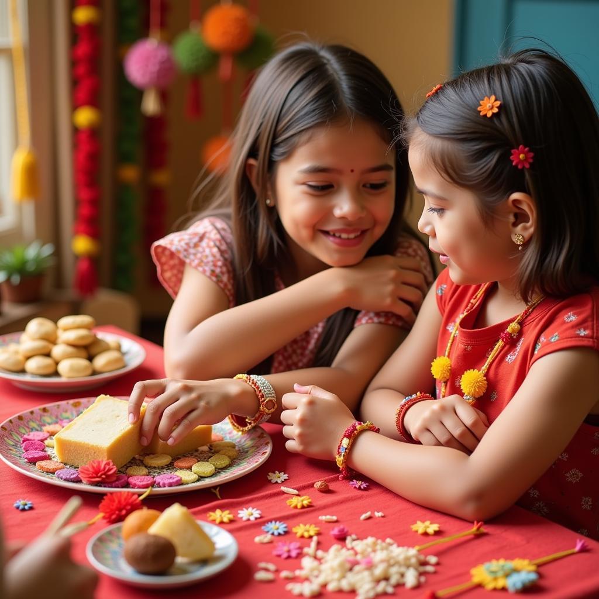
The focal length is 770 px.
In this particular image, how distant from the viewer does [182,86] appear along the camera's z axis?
13.1ft

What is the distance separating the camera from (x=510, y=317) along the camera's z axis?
1.10 m

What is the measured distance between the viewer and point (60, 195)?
319 centimetres

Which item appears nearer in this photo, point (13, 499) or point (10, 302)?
point (13, 499)

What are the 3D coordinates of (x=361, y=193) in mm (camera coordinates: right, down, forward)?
(113, -192, 1384)

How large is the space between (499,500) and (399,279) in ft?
1.94

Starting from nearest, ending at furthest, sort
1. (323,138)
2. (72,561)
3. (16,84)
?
(72,561)
(323,138)
(16,84)

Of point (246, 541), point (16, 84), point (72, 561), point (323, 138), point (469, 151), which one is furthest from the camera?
point (16, 84)

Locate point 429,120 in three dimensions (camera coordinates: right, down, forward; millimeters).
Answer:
(182, -252, 1076)

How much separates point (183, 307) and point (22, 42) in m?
1.94

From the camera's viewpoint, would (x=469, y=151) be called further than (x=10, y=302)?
No

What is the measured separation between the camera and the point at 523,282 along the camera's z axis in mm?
1030

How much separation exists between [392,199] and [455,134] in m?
0.40

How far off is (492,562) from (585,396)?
10.4 inches

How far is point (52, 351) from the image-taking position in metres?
1.40

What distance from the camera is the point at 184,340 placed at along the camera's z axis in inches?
54.6

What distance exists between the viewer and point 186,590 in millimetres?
750

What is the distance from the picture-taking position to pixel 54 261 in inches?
127

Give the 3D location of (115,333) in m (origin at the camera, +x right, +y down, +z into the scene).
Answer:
(-0.40, 0.07, 1.67)

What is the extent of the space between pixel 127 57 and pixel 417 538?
271 centimetres

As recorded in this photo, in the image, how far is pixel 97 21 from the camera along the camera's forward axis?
9.94 feet

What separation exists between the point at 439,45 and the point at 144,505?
3413 millimetres
